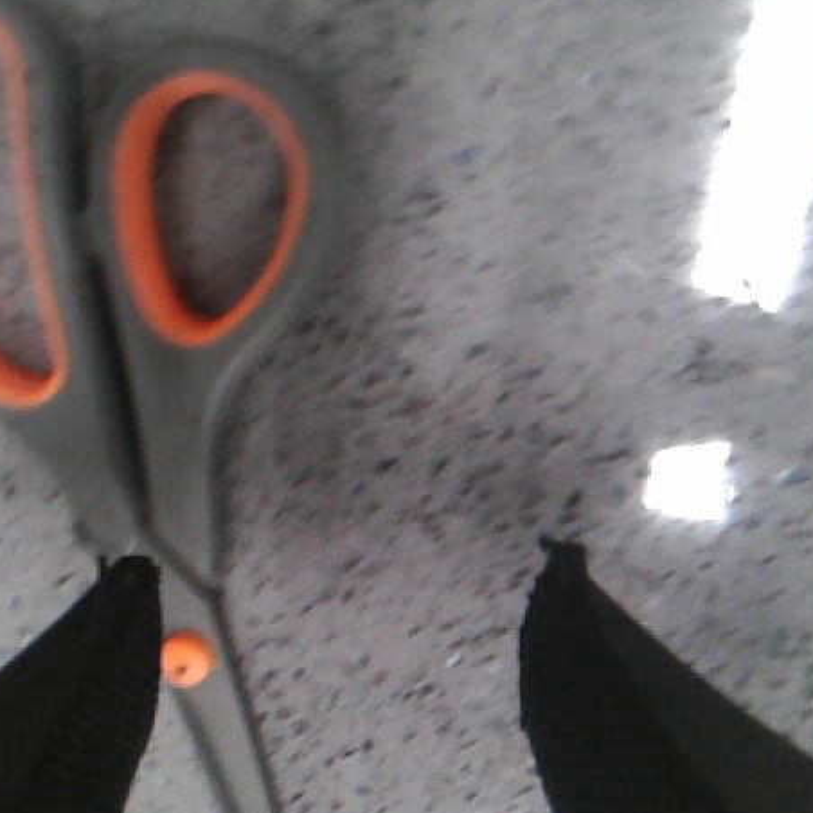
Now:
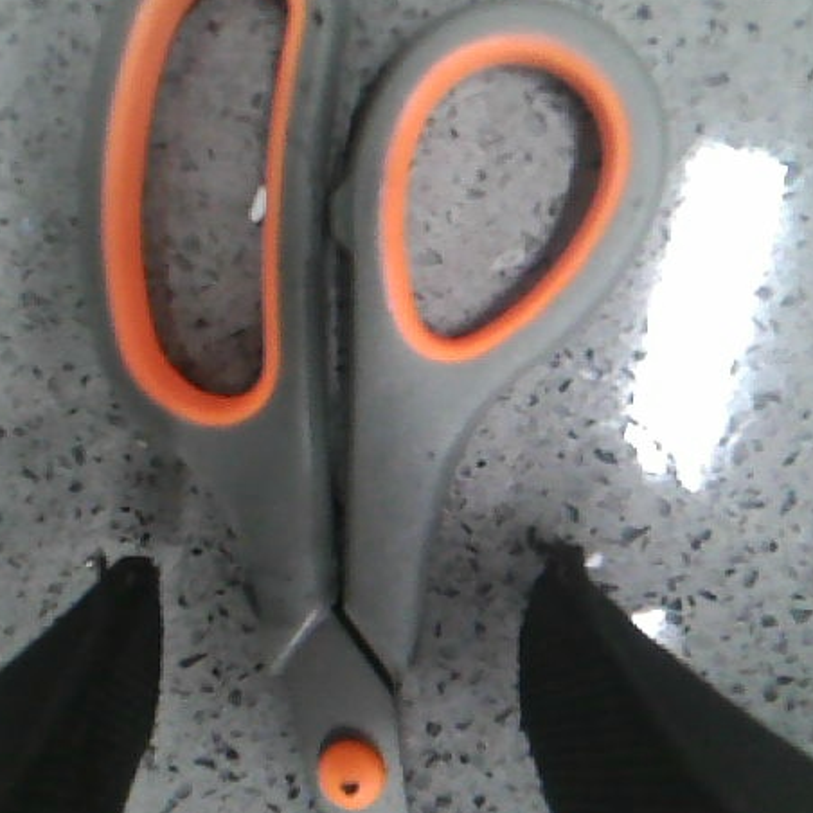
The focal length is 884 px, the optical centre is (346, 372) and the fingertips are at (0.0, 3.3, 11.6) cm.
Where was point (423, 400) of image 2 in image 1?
[185, 375]
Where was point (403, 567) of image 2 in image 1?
[195, 505]
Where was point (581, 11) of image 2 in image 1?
[260, 43]
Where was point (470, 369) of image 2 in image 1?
[218, 349]
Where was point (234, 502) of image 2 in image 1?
[56, 465]
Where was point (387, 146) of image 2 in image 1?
[112, 173]
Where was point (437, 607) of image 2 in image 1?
[240, 532]
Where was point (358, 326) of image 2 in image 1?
[122, 320]
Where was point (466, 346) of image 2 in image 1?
[214, 329]
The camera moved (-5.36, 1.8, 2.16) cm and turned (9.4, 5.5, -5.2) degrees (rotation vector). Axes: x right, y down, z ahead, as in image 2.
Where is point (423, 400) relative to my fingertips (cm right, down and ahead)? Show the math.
Match in image 1: (185, 375)
Lens distortion: small
Without the rotation = (185, 375) rotated by (-9.4, -5.5, 5.2) degrees = (86, 504)
Parallax in x = 86 − 423 = -337 px
Pixels from centre = 86 − 346 = -260 px
Depth = (focal length × move right − pixels from centre × move ahead) ÷ parallax = (884 × (-5.36) − (-260) × 2.16) ÷ (-337) = (-4738.24 − (-561.6)) ÷ (-337) = -4176.64 ÷ (-337) = 12.4 cm
Right of the camera = (x − centre x) × depth ÷ focal length = (423 − 346) × 12.4 ÷ 884 = 1.1 cm
Down from the camera = (y − centre y) × depth ÷ focal length = (400 − 372) × 12.4 ÷ 884 = 0.4 cm
From the fingertips = (right, down, depth) − fingertips = (1.1, 0.4, 12.4) − (0.0, 3.3, 11.6) = (1.1, -2.9, 0.8) cm
Between the fingers? no
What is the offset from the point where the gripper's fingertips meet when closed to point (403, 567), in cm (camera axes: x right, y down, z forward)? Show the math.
Match in image 1: (195, 505)
Lens distortion: small
Without the rotation = (195, 505) rotated by (-9.4, -5.5, 5.2) degrees = (79, 644)
Parallax in x = 79 − 403 = -324 px
Pixels from centre = 79 − 346 = -267 px
Depth = (focal length × move right − pixels from centre × move ahead) ÷ parallax = (884 × (-5.36) − (-267) × 2.16) ÷ (-324) = (-4738.24 − (-576.72)) ÷ (-324) = -4161.52 ÷ (-324) = 12.8 cm
Right of the camera = (x − centre x) × depth ÷ focal length = (403 − 346) × 12.8 ÷ 884 = 0.8 cm
Down from the camera = (y − centre y) × depth ÷ focal length = (567 − 372) × 12.8 ÷ 884 = 2.8 cm
From the fingertips = (right, down, depth) − fingertips = (0.8, 2.8, 12.8) − (0.0, 3.3, 11.6) = (0.8, -0.5, 1.2) cm
Between the fingers? maybe
